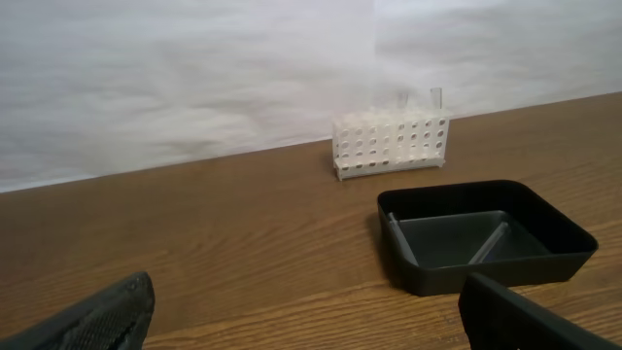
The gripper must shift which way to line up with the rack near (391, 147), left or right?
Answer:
Right
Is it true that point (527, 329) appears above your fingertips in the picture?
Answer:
No
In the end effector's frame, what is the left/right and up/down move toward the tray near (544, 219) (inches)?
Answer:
Right by 10.3 inches, down by 4.9 inches
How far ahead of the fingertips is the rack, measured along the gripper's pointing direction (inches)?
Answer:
15.6 inches
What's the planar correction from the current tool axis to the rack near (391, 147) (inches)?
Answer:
Right by 4.9 inches, down by 4.1 inches
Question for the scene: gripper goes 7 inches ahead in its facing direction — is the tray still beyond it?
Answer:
Yes
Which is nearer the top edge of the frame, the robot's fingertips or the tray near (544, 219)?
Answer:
The tray near (544, 219)
